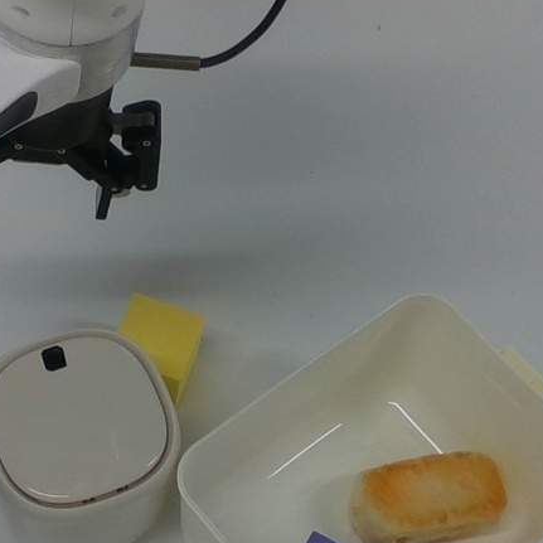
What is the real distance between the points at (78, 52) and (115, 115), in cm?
12.6
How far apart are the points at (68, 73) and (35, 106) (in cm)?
2.5
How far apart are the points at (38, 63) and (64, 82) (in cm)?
1.8
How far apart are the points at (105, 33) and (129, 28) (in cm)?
1.7
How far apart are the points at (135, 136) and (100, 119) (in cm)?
4.7
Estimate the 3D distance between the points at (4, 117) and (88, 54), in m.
0.050
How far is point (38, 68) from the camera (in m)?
0.532
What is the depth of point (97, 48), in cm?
53.4
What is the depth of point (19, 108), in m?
0.545
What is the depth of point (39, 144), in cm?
61.6
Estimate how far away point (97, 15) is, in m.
0.516
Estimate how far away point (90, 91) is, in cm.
56.7
